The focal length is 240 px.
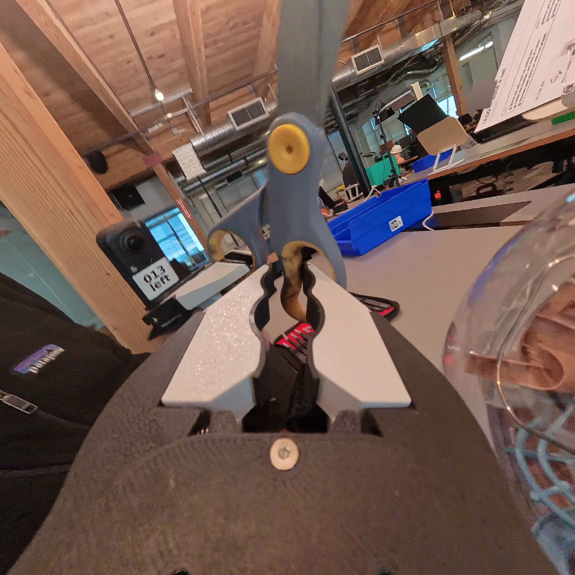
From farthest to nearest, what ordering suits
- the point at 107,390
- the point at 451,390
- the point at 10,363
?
1. the point at 107,390
2. the point at 10,363
3. the point at 451,390

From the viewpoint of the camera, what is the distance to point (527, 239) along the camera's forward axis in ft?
0.27

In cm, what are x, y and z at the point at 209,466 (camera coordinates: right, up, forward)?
(-1.5, -3.5, 4.7)

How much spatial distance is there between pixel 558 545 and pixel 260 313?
14.2 cm

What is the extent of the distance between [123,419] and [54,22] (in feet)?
11.18

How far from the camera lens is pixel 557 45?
359mm

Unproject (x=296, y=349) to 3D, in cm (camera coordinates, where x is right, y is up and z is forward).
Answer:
(1.5, -10.2, 39.5)

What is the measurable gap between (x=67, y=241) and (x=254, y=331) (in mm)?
829

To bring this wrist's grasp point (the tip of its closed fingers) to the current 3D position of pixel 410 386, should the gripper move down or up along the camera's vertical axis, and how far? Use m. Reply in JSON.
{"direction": "down", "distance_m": 0.042}

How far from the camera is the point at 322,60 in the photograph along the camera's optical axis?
3.31 inches

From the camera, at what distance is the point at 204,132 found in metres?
4.36

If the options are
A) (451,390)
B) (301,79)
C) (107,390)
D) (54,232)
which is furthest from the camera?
(54,232)

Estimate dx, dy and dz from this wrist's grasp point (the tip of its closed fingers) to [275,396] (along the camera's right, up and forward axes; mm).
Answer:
(-16, -150, 146)

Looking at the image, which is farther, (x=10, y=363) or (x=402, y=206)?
(x=402, y=206)

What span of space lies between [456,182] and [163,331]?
7.710 feet

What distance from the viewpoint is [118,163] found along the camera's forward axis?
457.1 centimetres

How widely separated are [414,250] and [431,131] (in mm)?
1929

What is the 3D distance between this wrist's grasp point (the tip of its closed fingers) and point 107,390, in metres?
0.24

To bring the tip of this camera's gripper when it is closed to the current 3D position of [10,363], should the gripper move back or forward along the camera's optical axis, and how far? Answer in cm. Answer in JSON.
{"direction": "forward", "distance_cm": 5.6}

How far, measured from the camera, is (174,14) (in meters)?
2.77

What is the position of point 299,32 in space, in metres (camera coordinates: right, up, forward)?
(0.004, 0.087, 0.082)

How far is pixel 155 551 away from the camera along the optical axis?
0.124 ft

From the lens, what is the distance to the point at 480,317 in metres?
0.09

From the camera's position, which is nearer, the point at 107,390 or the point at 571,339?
the point at 571,339

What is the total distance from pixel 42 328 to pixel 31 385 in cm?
8.3

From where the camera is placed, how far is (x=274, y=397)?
296 millimetres

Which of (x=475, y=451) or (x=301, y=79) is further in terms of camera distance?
(x=301, y=79)
